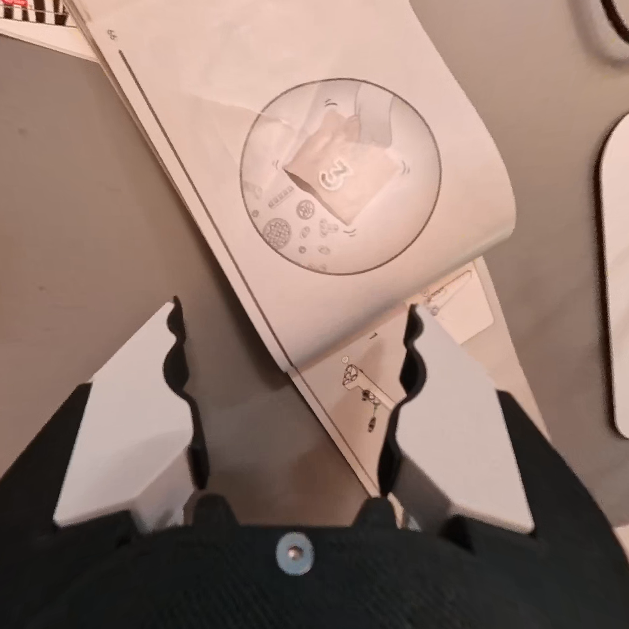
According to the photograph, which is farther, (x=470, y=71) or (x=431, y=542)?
(x=470, y=71)

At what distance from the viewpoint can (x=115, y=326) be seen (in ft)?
0.51

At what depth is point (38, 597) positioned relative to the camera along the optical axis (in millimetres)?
44

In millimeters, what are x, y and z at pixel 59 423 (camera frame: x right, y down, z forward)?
(-59, 25, 71)

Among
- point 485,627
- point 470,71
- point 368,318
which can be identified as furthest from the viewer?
point 470,71

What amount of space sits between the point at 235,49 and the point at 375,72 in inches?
2.41

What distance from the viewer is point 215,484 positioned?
0.07m

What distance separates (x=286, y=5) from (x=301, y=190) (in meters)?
0.08

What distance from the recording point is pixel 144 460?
0.211 feet

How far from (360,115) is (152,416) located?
0.14m

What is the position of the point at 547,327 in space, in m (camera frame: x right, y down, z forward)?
(0.147, 0.009, 0.217)

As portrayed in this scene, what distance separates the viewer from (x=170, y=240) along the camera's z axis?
153mm

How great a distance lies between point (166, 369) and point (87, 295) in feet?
0.31

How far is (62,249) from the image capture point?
143 millimetres

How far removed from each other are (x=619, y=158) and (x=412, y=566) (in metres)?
0.25

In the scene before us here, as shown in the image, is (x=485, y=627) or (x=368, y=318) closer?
(x=485, y=627)

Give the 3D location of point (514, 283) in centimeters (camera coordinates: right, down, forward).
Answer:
(11.9, -1.8, 20.4)

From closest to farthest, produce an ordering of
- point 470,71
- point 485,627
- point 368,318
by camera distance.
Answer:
point 485,627 → point 368,318 → point 470,71

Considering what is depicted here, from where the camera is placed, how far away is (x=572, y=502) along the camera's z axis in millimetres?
63

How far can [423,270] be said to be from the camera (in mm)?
156

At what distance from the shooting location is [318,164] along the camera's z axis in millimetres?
145

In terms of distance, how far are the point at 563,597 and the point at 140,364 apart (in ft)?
0.33

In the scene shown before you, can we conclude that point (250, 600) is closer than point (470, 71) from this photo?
Yes
